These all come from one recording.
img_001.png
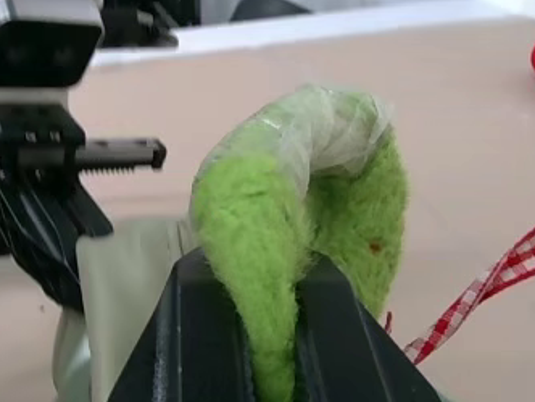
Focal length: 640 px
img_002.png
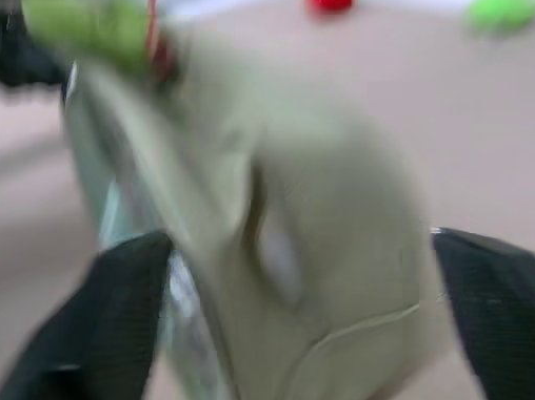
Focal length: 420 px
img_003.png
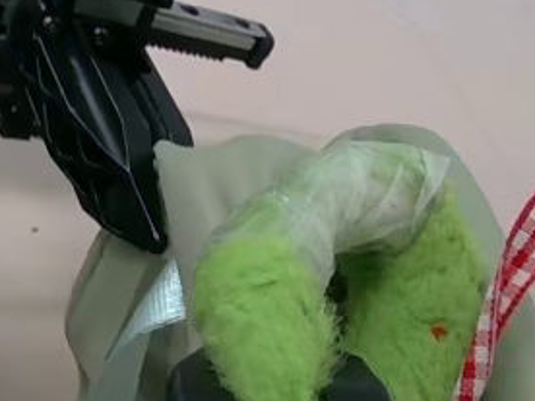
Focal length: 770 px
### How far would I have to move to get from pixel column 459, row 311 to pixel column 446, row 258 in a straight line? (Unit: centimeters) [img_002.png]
1.2 cm

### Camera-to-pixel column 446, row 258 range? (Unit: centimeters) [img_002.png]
9.6 cm

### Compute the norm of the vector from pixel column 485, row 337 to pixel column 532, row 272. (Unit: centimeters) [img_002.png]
1.6 cm

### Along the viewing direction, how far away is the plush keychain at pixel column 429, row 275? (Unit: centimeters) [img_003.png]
10.7 cm

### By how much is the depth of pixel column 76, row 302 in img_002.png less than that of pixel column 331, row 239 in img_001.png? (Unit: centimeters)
4.8 cm

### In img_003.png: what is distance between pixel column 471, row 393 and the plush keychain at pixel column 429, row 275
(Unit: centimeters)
2.0 cm

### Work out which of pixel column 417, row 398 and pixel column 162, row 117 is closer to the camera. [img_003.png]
pixel column 417, row 398

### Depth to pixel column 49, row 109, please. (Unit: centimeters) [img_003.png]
18.9 cm

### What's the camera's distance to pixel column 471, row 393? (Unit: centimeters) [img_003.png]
11.1 cm

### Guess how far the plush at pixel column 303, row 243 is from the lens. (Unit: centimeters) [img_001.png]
7.9 cm

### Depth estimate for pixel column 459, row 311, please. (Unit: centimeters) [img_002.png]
9.0 cm

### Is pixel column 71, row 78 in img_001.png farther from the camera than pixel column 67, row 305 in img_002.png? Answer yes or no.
yes

